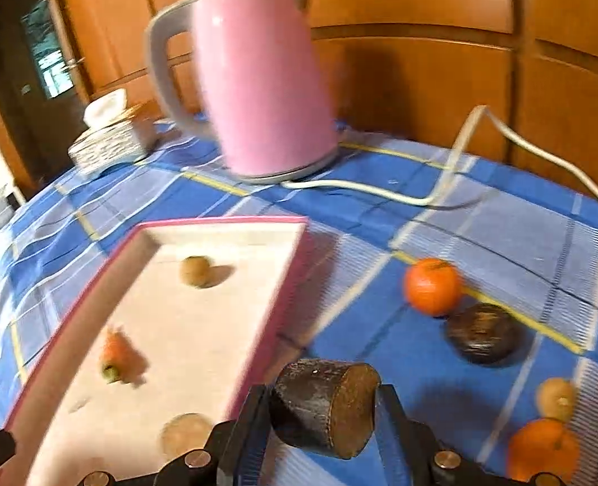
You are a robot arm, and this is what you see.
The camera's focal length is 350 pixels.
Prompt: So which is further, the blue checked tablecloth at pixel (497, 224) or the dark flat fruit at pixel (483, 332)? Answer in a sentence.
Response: The blue checked tablecloth is further away.

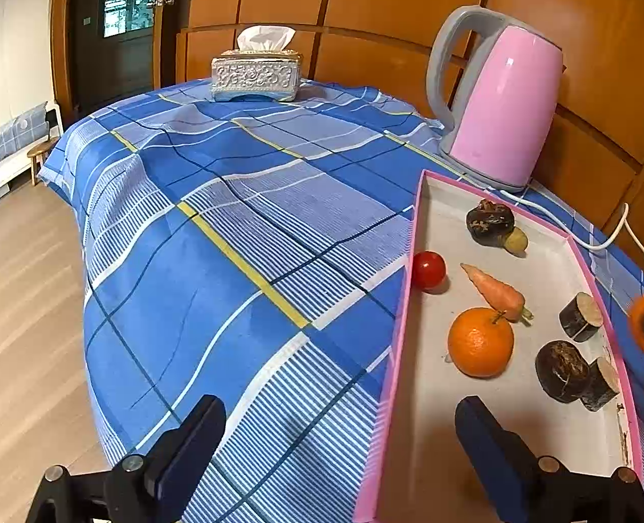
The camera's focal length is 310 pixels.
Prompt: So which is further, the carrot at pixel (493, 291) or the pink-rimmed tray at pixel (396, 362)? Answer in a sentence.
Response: The carrot is further away.

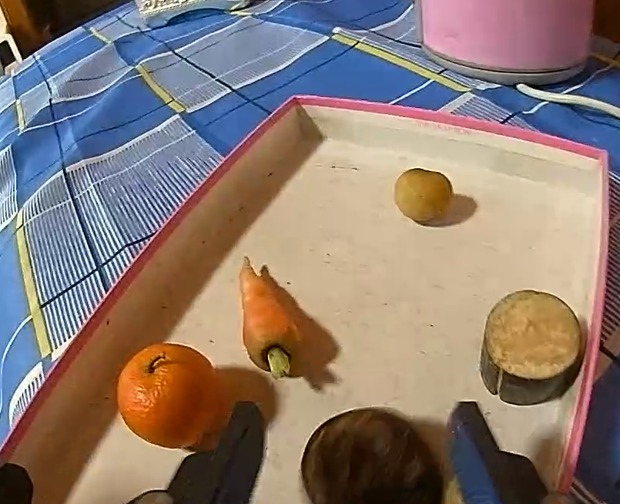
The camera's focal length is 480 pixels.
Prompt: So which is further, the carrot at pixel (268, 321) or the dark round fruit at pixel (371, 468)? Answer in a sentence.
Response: The carrot is further away.

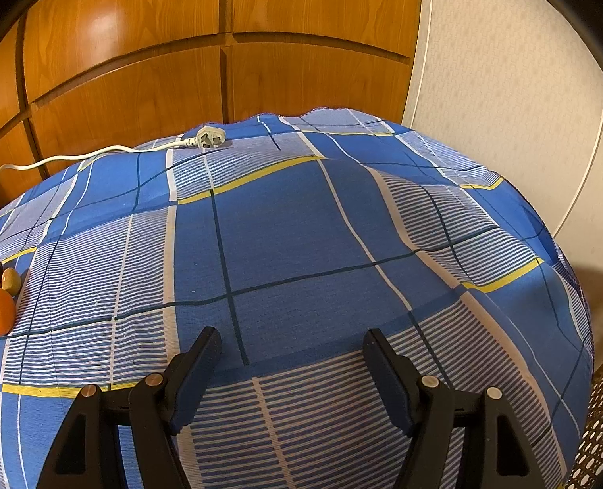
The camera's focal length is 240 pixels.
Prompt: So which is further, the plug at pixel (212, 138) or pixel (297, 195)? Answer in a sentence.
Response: The plug at pixel (212, 138) is further away.

